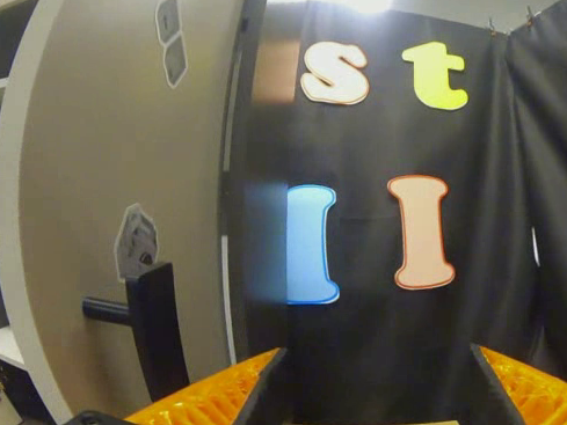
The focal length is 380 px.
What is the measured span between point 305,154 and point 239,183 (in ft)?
1.79

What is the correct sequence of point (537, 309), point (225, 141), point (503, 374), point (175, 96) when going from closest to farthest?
point (503, 374) < point (175, 96) < point (225, 141) < point (537, 309)

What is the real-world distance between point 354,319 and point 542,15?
3.884 ft

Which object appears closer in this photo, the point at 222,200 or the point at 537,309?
the point at 222,200

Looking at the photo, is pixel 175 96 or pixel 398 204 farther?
pixel 398 204

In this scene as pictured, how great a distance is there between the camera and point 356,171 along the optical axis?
877 mm

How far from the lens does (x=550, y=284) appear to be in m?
0.74

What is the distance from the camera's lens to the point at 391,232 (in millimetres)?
859

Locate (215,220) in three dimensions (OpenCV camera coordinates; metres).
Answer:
(-0.062, 0.009, 0.330)

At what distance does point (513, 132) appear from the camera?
3.047 feet

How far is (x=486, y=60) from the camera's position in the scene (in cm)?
101.7

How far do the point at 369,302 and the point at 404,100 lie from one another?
628 millimetres

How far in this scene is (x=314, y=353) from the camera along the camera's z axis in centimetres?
81.9

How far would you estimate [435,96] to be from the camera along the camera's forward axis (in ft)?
3.16

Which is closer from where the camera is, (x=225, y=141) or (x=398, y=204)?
(x=225, y=141)

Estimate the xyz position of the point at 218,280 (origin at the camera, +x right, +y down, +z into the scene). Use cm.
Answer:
(-6.3, 7.2, 34.0)

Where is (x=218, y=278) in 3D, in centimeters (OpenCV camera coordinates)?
(-6.3, 6.9, 34.0)

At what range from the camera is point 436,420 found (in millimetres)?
827

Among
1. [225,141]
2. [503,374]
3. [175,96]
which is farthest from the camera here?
[225,141]

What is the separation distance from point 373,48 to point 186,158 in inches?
36.27

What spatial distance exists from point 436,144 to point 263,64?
27.95 inches

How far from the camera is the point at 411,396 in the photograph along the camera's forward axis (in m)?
0.83

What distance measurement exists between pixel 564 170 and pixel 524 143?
7.93 inches
